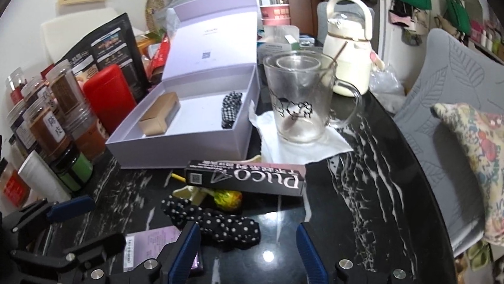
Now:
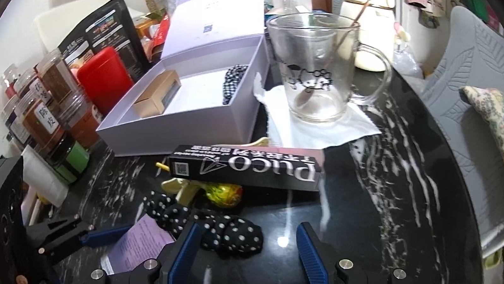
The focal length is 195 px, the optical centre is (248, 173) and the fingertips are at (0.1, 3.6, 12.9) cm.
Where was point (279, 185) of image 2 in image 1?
[272, 192]
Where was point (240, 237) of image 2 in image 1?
[245, 228]
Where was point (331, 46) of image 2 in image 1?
[313, 84]
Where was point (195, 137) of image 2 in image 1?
[199, 155]
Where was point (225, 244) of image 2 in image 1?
[232, 235]
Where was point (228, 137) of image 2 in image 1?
[229, 155]
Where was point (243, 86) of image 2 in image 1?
[241, 113]
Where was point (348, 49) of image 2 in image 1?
[327, 84]
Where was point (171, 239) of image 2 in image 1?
[176, 238]
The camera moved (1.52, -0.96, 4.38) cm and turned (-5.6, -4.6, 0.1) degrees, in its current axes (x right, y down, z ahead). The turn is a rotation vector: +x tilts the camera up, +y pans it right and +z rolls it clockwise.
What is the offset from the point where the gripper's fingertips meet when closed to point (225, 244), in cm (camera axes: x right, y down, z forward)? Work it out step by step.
Same point in image 1: (232, 235)
Lens distortion: small
With the camera's turn undone = (232, 235) rotated by (5.6, 4.6, -0.1) degrees = (248, 214)
Shift in y = 214 - 244 = -30 px
Pixels from centre = 214 - 173 = 41 px
Depth = (focal length × move down - pixels from centre × move ahead) / shift = (195 × (-0.96) - 41 × 4.38) / (-30) = (-187.2 - 179.58) / (-30) = -366.78 / (-30) = 12.2 cm
Right of the camera ≈ -1.5 cm
Down from the camera ≈ 4.7 cm
Offset = (right, down, depth) - fingertips = (-1.5, 4.7, 12.2) - (0.1, 3.6, 12.9) = (-1.6, 1.1, -0.7) cm
Between the fingers? yes
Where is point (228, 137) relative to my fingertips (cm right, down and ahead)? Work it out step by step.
Same point in image 1: (229, 155)
Lens distortion: small
With the camera's turn undone = (229, 155) rotated by (5.6, 4.6, -0.1) degrees = (245, 136)
Shift in x = 245 - 228 = 17 px
Pixels from centre = 245 - 248 = -3 px
Depth = (focal length × move right - pixels from centre × move ahead) / shift = (195 × 1.52 - (-3) × 4.38) / 17 = (296.4 - (-13.14)) / 17 = 309.54 / 17 = 18.2 cm
Right of the camera = (x - centre x) × depth / focal length = (228 - 248) × 18.2 / 195 = -1.9 cm
Down from the camera = (y - centre y) × depth / focal length = (137 - 173) × 18.2 / 195 = -3.4 cm
Offset = (right, down, depth) - fingertips = (-1.9, -3.4, 18.2) - (0.1, 3.6, 12.9) = (-2.0, -7.0, 5.3) cm
Between the fingers? no
